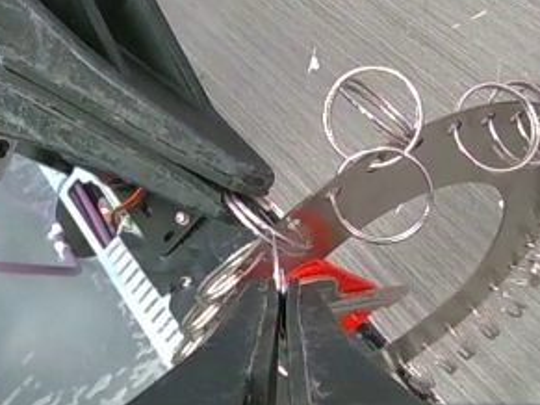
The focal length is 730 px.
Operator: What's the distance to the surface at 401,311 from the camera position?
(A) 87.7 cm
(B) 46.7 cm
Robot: (B)
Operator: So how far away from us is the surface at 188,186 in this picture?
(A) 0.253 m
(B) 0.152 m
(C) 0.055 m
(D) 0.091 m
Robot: (B)
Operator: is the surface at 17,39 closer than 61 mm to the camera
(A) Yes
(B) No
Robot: (B)
